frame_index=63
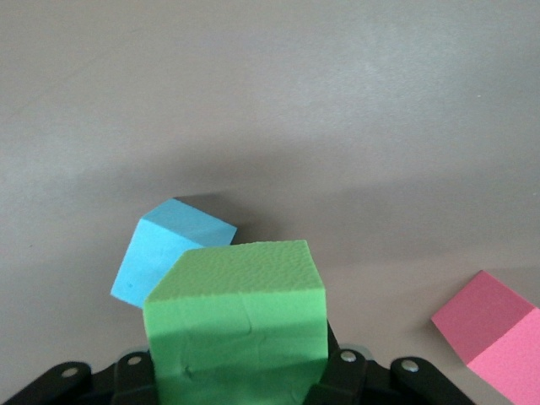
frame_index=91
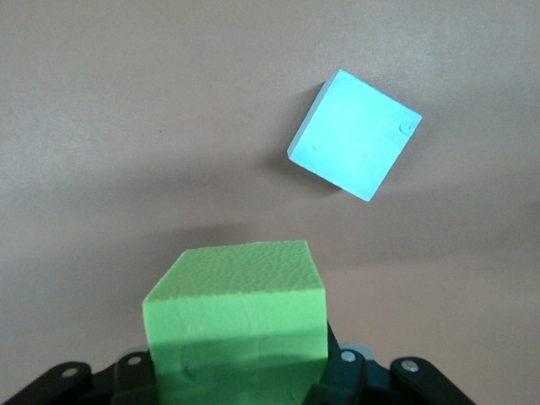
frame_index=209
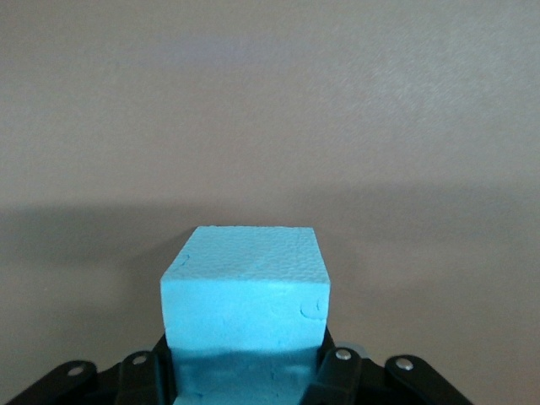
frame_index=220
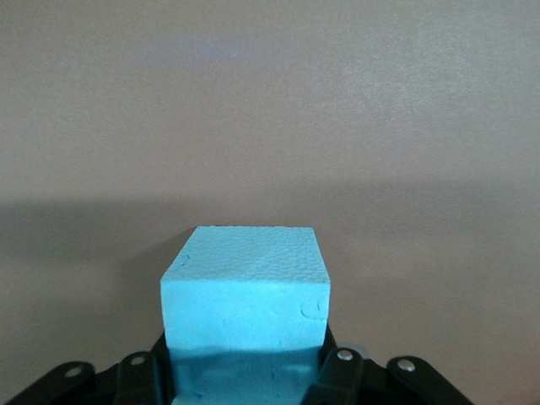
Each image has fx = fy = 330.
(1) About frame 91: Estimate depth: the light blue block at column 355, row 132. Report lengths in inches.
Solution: 7.8 inches
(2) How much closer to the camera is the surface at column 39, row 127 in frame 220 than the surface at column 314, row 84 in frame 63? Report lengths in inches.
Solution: 3.2 inches
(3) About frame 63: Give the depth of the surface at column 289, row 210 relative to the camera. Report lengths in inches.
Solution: 10.2 inches
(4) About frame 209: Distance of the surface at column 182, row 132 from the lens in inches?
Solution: 6.4 inches
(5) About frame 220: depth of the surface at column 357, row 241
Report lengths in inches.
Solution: 7.0 inches
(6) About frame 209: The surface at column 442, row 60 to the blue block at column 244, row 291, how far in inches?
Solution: 5.9 inches
